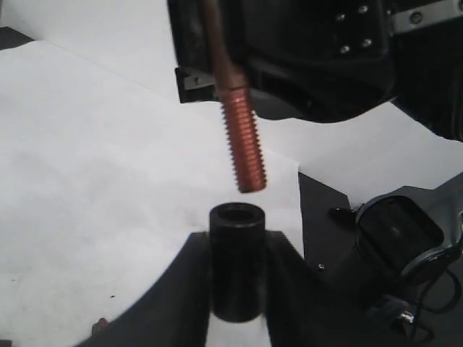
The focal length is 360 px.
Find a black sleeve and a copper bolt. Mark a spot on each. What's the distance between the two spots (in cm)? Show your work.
Black sleeve: pixel (238, 261), depth ~ 10.2 cm
Copper bolt: pixel (242, 144), depth ~ 10.7 cm
Gap across the image ~ 3.4 cm
Depth gap = 10.7 - 10.2 = 0.5 cm
Distance = sqrt(gap across the image**2 + depth gap**2) = sqrt(3.4**2 + 0.5**2) = 3.4 cm
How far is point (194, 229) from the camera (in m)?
0.46
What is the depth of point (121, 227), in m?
0.41
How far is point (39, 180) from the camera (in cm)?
42.0
